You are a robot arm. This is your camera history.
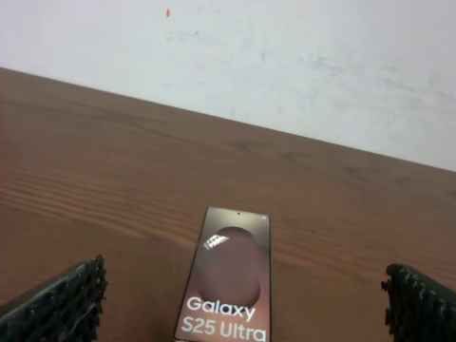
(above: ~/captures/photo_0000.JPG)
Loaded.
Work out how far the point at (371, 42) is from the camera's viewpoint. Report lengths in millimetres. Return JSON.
{"result_mm": 510}

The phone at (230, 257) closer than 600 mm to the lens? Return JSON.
{"result": true}

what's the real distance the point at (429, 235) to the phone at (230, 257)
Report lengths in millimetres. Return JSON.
{"result_mm": 292}

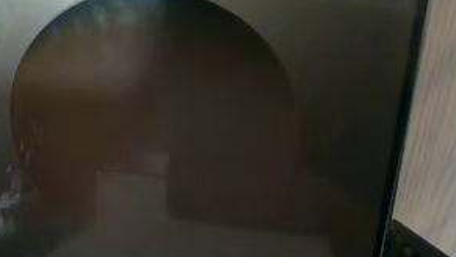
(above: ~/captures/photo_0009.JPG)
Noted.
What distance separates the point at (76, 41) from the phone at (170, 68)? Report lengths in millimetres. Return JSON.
{"result_mm": 15}

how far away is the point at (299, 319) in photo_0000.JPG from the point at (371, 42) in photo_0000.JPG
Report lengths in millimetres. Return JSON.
{"result_mm": 465}

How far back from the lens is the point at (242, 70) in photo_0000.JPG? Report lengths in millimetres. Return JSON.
{"result_mm": 564}

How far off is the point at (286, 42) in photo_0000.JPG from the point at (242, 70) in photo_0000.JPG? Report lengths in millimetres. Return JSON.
{"result_mm": 91}

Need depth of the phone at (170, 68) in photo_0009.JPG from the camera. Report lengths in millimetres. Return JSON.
{"result_mm": 77}

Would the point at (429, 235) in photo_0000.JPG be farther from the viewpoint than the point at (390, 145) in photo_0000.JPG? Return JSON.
{"result": false}

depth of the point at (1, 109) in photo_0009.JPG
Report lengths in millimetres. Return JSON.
{"result_mm": 78}

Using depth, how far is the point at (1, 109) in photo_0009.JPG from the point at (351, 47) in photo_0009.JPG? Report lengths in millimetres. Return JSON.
{"result_mm": 56}

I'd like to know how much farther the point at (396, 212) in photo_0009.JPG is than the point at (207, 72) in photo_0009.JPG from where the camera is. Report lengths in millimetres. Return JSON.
{"result_mm": 321}

